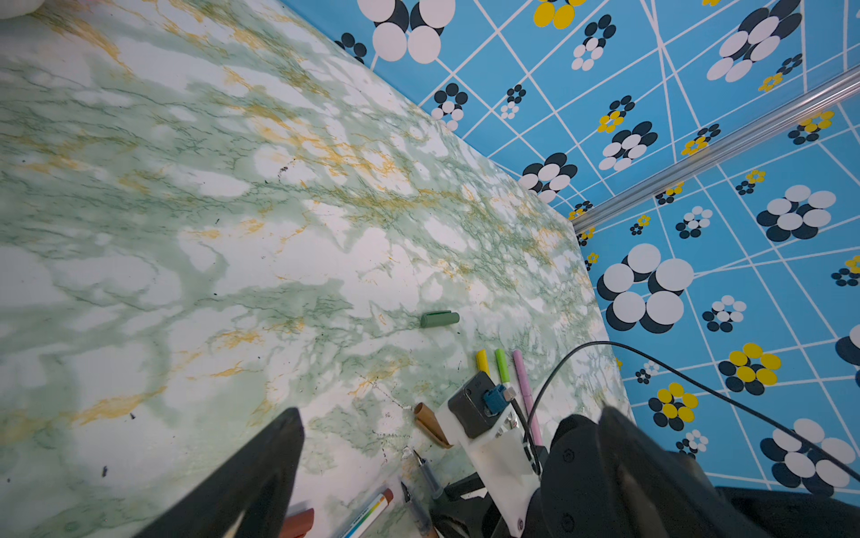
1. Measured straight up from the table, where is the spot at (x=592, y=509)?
188 mm
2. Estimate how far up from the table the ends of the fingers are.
193 mm
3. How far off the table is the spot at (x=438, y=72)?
51 mm
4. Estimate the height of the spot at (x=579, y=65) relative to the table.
225 mm
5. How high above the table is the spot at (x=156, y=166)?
0 mm
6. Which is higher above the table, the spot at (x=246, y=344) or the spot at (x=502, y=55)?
The spot at (x=502, y=55)
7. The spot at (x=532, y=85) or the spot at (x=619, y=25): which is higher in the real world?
The spot at (x=619, y=25)
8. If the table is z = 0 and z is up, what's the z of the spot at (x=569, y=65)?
213 mm
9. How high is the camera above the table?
272 mm
